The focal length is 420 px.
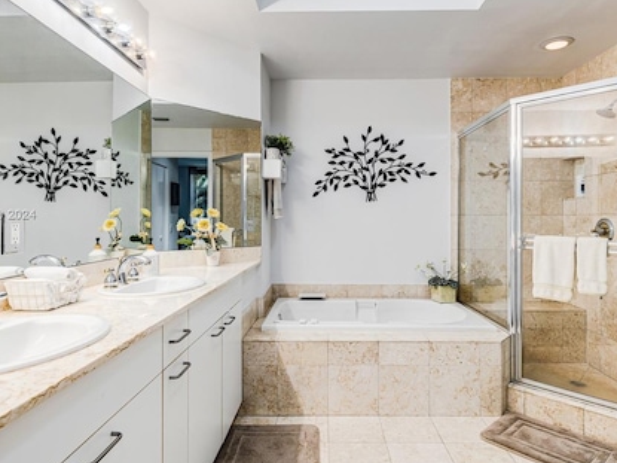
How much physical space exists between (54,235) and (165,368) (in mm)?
717

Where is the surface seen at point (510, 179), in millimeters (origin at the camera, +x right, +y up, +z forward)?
(1250, 324, 2519)

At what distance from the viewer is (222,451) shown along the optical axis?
210cm

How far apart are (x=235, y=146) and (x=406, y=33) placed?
50.2 inches

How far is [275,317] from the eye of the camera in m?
2.84

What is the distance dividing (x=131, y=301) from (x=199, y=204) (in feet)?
3.76

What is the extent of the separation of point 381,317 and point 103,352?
2.45 metres

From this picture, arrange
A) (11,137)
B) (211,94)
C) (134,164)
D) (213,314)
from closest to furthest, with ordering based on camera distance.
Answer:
(11,137)
(213,314)
(134,164)
(211,94)

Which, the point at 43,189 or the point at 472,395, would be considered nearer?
the point at 43,189

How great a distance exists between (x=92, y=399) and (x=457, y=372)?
6.62 ft

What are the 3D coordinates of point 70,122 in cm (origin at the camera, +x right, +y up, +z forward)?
(-94, 43, 166)

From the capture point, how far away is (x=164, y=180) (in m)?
2.45

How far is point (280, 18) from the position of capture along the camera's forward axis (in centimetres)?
229

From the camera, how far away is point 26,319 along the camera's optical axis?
4.13 feet

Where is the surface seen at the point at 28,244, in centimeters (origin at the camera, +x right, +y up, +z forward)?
(-98, -4, 150)

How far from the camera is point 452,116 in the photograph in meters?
3.27

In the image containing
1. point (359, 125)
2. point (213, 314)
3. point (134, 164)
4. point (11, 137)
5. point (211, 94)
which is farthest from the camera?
point (359, 125)

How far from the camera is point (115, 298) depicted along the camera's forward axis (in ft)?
5.30

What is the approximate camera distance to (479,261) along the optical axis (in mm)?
2996

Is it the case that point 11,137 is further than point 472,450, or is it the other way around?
point 472,450

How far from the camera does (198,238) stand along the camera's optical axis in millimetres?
2616

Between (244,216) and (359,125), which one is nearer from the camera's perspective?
(244,216)

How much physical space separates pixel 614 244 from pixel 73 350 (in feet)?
8.07
